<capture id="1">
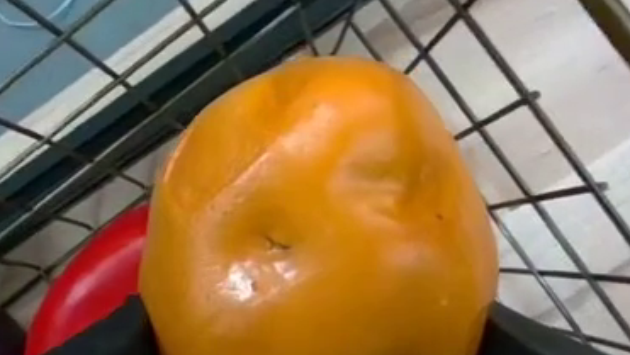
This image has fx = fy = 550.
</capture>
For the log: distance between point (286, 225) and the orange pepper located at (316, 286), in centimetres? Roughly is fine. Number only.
1
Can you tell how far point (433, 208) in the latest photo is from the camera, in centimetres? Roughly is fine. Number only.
9
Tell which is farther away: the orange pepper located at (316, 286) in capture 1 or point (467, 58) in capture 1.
point (467, 58) in capture 1
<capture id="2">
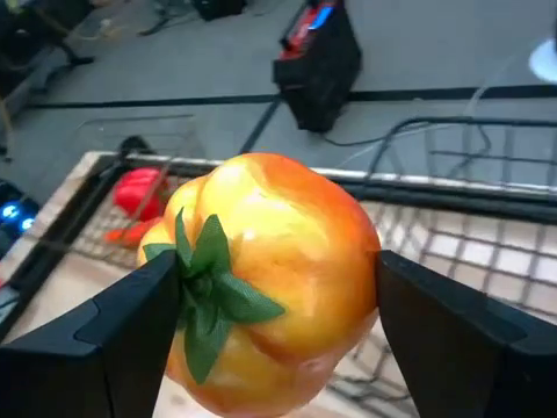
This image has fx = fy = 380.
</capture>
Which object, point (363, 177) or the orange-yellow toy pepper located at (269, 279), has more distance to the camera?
point (363, 177)
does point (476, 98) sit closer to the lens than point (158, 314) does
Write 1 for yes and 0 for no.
0
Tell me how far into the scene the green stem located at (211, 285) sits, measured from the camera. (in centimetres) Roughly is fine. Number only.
10
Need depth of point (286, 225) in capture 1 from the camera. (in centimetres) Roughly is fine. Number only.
8
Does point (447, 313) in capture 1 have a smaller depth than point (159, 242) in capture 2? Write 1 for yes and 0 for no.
1
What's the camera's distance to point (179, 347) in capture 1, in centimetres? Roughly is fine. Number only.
8
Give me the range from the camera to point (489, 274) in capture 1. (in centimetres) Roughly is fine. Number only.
9
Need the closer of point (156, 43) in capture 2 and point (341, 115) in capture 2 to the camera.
point (341, 115) in capture 2
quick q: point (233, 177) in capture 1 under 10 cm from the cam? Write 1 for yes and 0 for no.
1
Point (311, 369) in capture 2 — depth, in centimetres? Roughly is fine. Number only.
10
